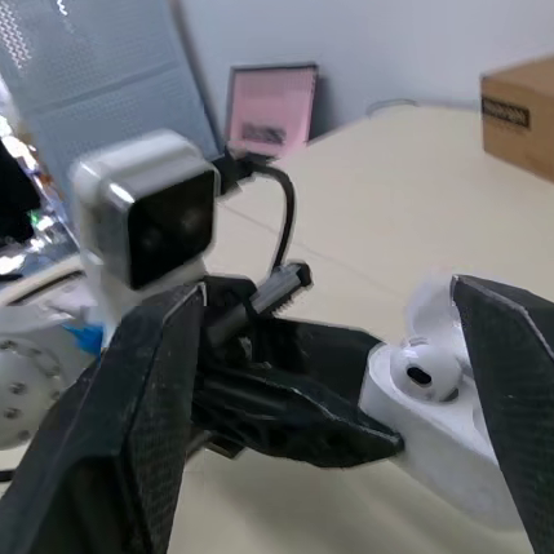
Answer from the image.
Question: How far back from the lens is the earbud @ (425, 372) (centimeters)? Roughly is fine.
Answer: 13 centimeters

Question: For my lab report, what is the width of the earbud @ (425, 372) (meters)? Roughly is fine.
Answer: 0.02 meters

